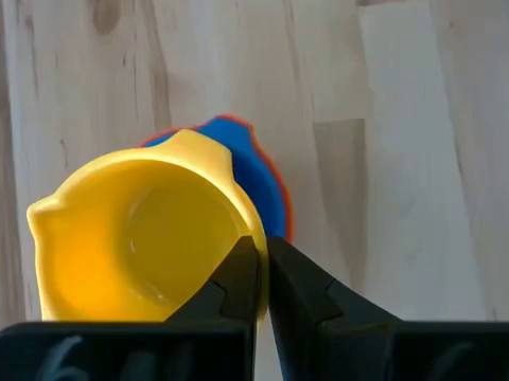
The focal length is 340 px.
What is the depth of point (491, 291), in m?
0.194
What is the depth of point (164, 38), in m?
0.212
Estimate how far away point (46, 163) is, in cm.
20.8
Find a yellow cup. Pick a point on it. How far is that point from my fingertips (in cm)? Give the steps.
Where the fingertips would meet: at (264, 253), depth: about 11.0 cm
Yellow cup: at (139, 225), depth: about 13.2 cm
Ahead = object depth - fingertip depth = 13.2 - 11.0 = 2.2 cm
Right of the fingertips: about -4.6 cm
Down from the fingertips: about -0.7 cm
Straight-line distance = sqrt(ahead^2 + right^2 + down^2) = sqrt(2.2^2 + (-4.6)^2 + (-0.7)^2) = 5.1 cm
